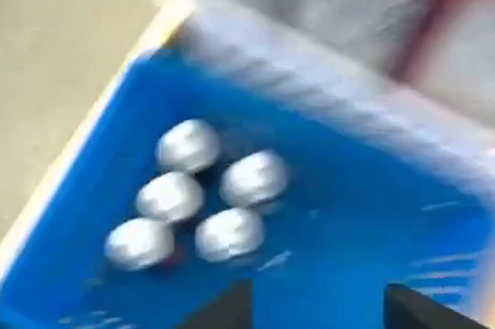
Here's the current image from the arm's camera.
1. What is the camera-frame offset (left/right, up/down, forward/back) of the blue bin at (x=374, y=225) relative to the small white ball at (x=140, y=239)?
Right 95mm; up 5mm; forward 40mm
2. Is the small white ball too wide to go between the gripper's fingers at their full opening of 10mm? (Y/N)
Y
